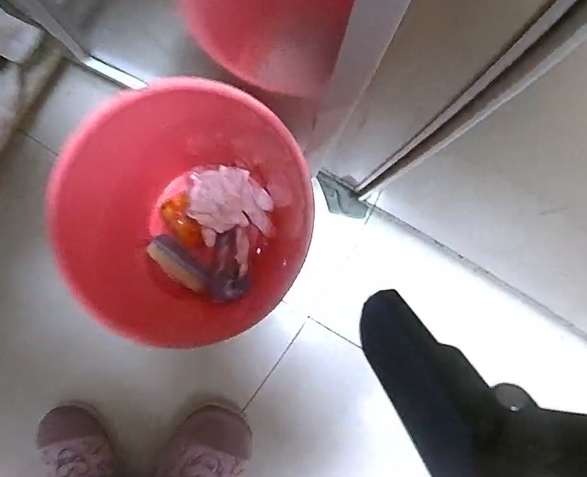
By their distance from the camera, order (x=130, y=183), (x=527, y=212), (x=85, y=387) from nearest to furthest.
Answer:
(x=527, y=212), (x=130, y=183), (x=85, y=387)

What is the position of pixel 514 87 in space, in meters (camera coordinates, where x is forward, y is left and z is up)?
(0.188, -0.100, 0.059)

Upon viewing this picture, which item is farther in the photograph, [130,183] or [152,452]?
[152,452]

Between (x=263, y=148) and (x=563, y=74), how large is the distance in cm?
27.4

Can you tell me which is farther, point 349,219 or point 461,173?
point 349,219

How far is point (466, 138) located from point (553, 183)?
0.06m

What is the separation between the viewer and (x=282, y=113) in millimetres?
362

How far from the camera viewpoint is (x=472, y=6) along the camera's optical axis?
151mm

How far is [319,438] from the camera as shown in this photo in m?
0.55

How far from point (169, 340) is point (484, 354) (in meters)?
0.40

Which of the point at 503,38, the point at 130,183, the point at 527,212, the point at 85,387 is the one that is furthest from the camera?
the point at 85,387

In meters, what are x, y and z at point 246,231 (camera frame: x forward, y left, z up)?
(0.452, 0.044, 0.007)

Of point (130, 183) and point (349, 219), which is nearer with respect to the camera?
point (130, 183)

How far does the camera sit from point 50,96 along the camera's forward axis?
51.5 centimetres

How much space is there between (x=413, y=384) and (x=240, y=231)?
367 mm

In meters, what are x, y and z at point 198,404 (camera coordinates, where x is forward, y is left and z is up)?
(0.535, 0.101, -0.198)

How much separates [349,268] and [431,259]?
3.95 inches

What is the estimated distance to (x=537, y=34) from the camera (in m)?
0.14

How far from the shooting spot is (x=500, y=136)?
236 millimetres

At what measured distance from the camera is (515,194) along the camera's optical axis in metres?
0.30

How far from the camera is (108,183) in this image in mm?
362

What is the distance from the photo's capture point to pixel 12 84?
0.42 m

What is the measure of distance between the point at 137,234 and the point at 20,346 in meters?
0.25
